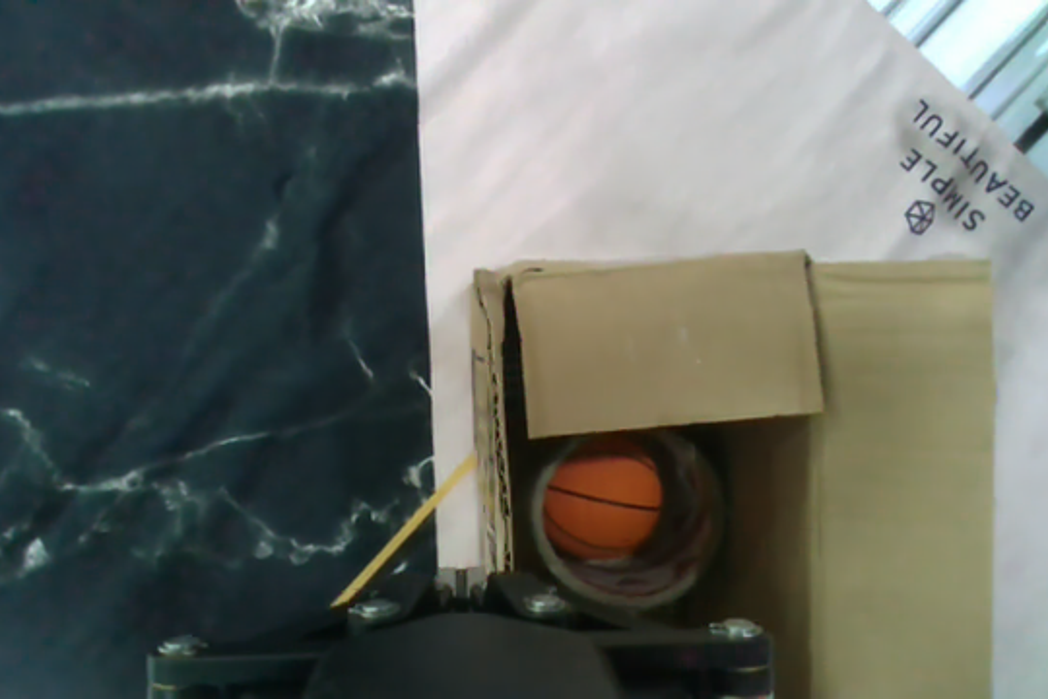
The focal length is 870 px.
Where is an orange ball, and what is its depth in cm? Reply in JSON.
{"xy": [602, 496], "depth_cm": 38.7}
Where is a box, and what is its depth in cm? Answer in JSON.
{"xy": [818, 362], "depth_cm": 30.7}
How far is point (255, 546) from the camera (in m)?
0.438
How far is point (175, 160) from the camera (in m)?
0.429
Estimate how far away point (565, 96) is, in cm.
44.3
